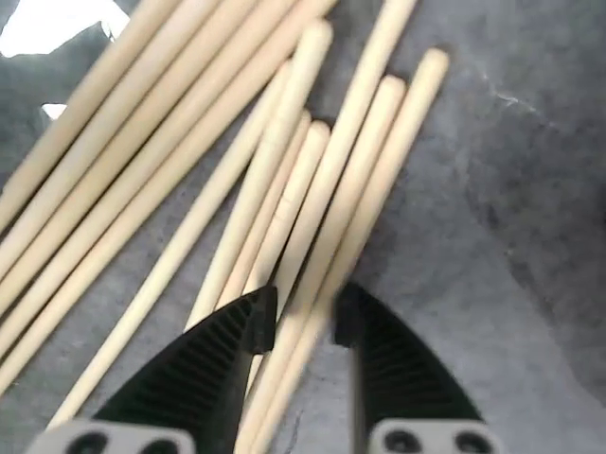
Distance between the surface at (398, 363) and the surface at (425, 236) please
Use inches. Around 1.3 in
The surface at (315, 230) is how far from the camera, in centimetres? Around 10.6 cm
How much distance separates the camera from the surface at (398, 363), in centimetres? Around 9.4 cm
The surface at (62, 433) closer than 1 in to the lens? No
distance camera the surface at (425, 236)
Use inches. Around 4.2 in
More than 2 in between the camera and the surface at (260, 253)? Yes
